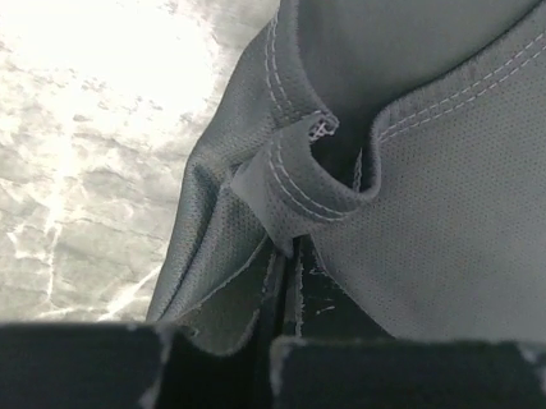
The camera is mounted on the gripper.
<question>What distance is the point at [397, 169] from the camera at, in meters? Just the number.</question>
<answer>0.142</answer>
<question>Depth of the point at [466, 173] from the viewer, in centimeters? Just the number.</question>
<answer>14.2</answer>
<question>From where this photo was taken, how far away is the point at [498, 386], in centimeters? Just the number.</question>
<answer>3.1</answer>
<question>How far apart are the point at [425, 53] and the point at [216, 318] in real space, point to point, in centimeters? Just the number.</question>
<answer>8.8</answer>
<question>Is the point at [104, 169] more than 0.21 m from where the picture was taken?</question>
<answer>No.</answer>
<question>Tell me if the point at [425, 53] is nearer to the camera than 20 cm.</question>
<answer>Yes.</answer>
